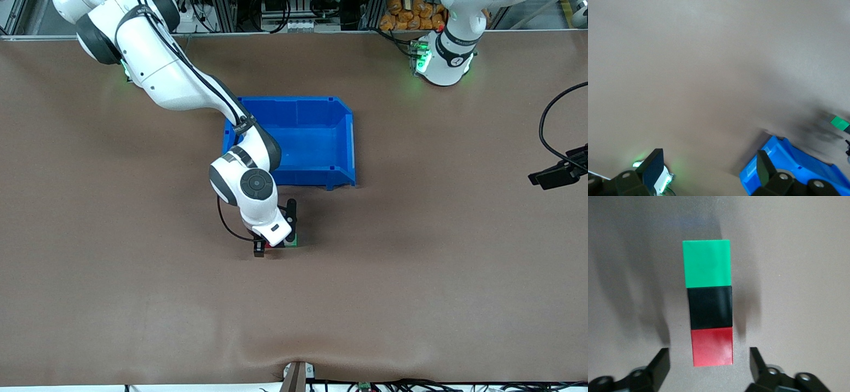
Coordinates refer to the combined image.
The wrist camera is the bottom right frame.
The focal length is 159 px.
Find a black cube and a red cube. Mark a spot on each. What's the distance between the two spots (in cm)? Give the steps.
Black cube: pixel (710, 307), depth ≈ 12.0 cm
Red cube: pixel (712, 346), depth ≈ 12.8 cm
Difference across the image ≈ 3.2 cm
Depth difference = 12.8 - 12.0 = 0.8 cm
Total distance = sqrt(difference across the image^2 + depth difference^2) = sqrt(3.2^2 + 0.8^2) = 3.3 cm
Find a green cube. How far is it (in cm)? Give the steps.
Location: (706, 264)
Edge pixels: (683, 264), (730, 261)
Apparent size = sqrt((730 - 683)^2 + (264 - 261)^2) = 47 px
Physical size ≈ 3.3 cm
Distance = focal length * physical size / apparent size = 159 * 3.3 / 47 = 11.2 cm
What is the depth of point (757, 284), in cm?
16.2
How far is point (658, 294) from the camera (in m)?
0.153
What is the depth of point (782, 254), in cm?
15.8
